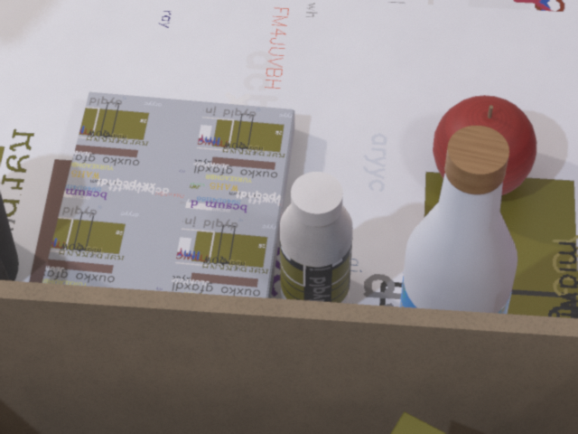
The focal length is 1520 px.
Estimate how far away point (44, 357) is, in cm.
81.4
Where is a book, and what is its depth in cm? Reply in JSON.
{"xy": [173, 196], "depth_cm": 98.7}
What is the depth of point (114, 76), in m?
1.073
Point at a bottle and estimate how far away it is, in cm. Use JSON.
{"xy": [316, 241], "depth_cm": 88.7}
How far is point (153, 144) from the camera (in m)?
1.011
